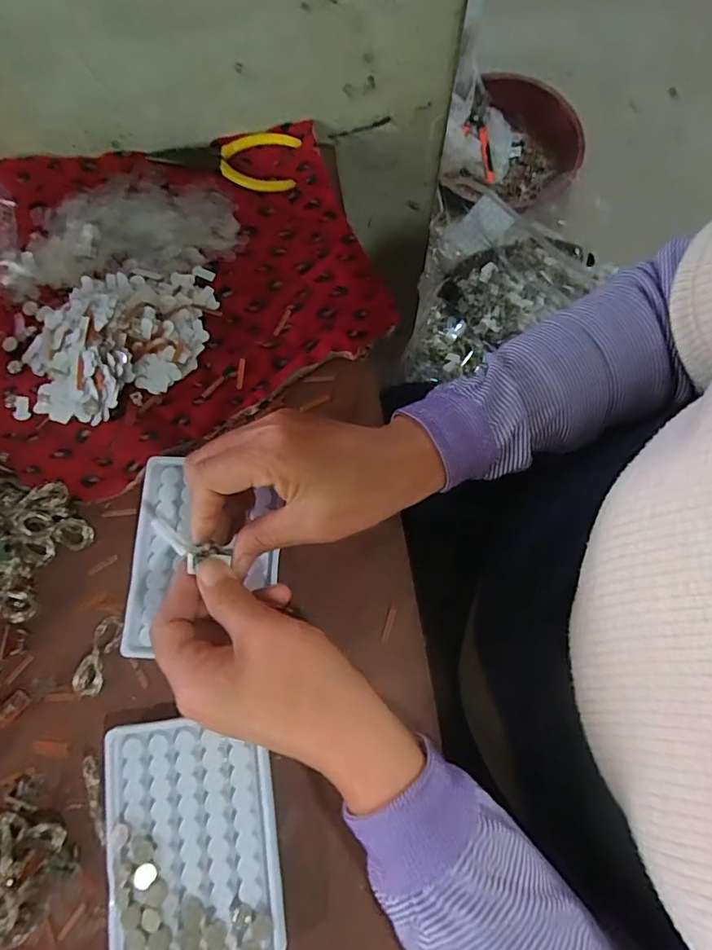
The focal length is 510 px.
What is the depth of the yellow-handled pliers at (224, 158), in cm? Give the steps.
Opposite edges: (146, 157), (292, 178)
True size parallel to the image plane ≈ 11.9 cm
Apparent size = sqrt((292 - 146)^2 + (178 - 157)^2) = 148 px
Distance from the camera = focal length * true size / apparent size = 510 * 11.9 / 148 = 41.0 cm
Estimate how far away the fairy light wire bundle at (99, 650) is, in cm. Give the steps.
Opposite edges: (113, 616), (82, 696)
True size parallel to the image plane ≈ 5.6 cm
Apparent size = sqrt((113 - 82)^2 + (696 - 616)^2) = 86 px
Distance from the camera = focal length * true size / apparent size = 510 * 5.6 / 86 = 33.2 cm
